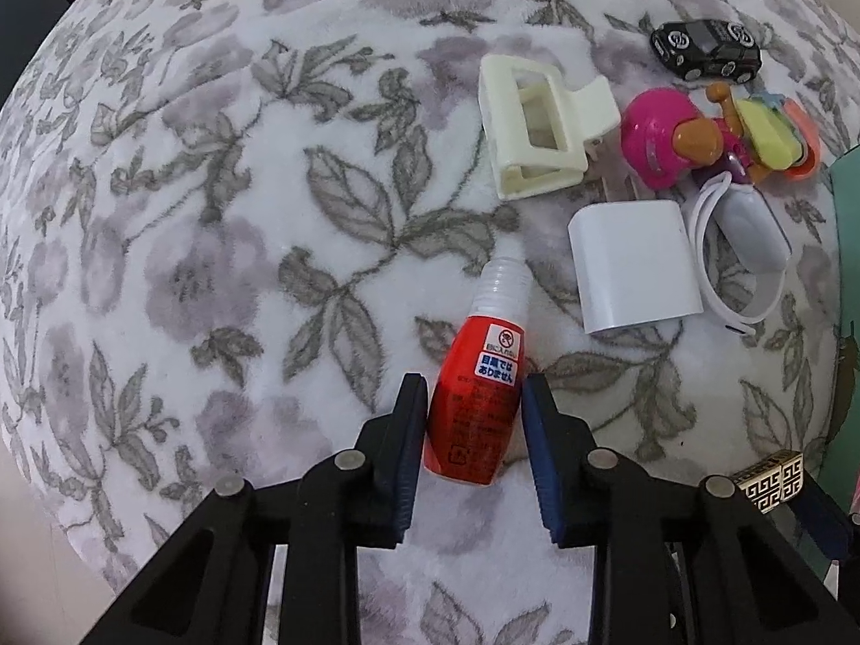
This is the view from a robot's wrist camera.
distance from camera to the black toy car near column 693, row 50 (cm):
15.5
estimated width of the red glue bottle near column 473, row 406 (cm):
2.3
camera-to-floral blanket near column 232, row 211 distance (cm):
15.1
